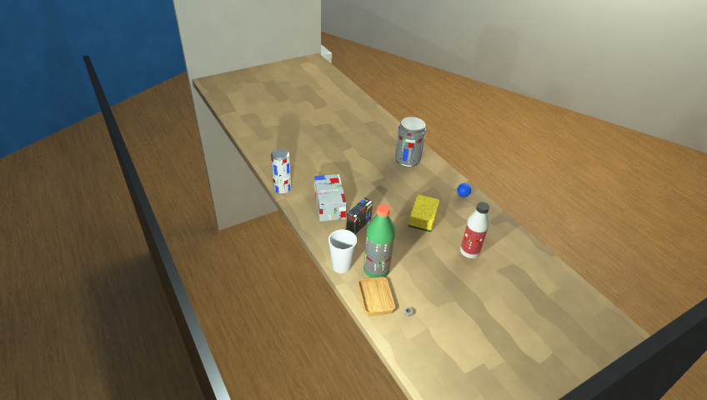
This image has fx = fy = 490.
Depth reading at the sponge at (423,212), in metres? Answer in JSON.
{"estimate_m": 1.37}
So how far away from us is the tray at (376,297) in this picture, in metres? Answer in JSON.
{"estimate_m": 1.19}
Distance from camera to the spot at (233,308): does it exceed 1 m? Answer in JSON.
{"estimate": true}
Now find how far the tray at (376,297) is from the box at (359,216). Measure in metres. Answer in JSON.
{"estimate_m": 0.24}
Tell me the distance between the cup at (342,256) and the sponge at (423,212). Measure in metres. Answer in JSON.
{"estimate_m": 0.31}
